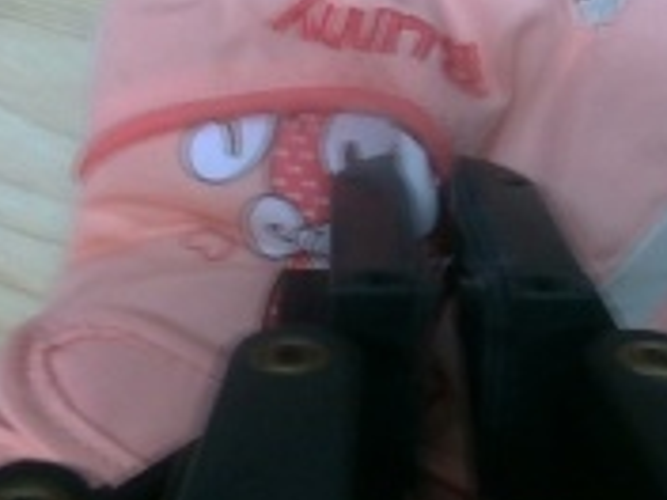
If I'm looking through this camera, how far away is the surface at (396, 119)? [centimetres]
10.9 cm

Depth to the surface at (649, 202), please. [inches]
4.2 in

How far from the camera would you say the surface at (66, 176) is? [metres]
0.141 m

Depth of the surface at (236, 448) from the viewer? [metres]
0.061 m

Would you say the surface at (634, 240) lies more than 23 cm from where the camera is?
no

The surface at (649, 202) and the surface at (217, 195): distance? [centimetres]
5.7 cm

